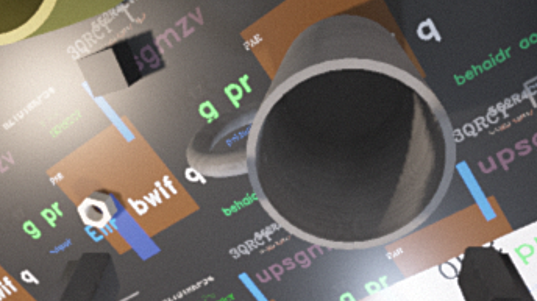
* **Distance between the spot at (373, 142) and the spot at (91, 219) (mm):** 186
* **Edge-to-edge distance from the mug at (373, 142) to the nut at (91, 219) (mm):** 106
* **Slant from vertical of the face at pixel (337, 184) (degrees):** 0
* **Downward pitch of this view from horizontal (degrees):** 67
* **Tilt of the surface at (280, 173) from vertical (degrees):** 0
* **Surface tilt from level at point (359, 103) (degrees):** 0
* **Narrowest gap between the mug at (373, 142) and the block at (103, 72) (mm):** 53
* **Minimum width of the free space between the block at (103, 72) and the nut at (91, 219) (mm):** 72
